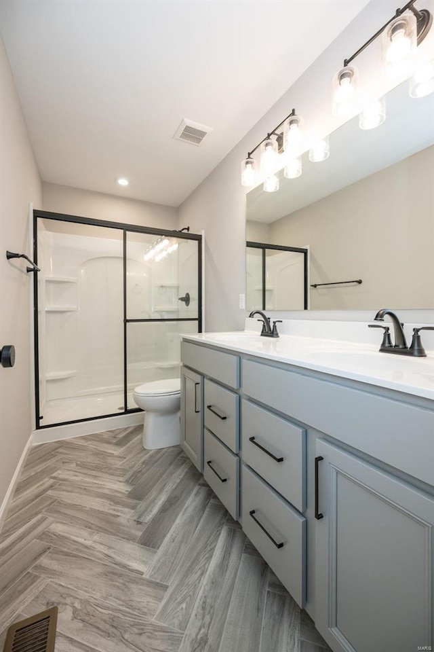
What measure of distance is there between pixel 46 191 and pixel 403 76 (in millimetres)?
3131

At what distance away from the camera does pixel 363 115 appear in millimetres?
1190

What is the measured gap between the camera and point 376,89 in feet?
3.76

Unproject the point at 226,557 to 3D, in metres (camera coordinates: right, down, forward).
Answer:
(0.04, 0.99, 1.13)

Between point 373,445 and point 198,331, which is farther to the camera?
point 198,331

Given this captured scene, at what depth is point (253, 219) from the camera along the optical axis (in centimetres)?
196

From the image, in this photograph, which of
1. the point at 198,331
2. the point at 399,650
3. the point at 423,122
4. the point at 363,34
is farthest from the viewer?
the point at 198,331

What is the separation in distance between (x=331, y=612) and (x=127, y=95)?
2.60m

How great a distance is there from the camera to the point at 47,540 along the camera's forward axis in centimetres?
122

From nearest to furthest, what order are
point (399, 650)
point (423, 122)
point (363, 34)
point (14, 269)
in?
point (399, 650) < point (423, 122) < point (363, 34) < point (14, 269)

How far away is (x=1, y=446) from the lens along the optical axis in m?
1.36

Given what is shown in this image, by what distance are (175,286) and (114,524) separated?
206 cm

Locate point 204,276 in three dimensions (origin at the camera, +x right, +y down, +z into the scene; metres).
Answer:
(-0.13, -0.52, 2.78)

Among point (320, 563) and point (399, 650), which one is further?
point (320, 563)

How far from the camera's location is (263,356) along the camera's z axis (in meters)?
1.01

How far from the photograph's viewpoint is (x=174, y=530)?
1.27 m

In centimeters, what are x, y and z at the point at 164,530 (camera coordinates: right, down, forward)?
(-25, 98, 127)

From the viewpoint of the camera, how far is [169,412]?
2072 millimetres

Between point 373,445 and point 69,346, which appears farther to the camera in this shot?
point 69,346

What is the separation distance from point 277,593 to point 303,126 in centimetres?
221

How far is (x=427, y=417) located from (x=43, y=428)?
8.43ft

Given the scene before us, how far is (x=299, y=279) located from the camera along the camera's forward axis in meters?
1.61

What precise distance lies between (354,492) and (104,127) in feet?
8.52
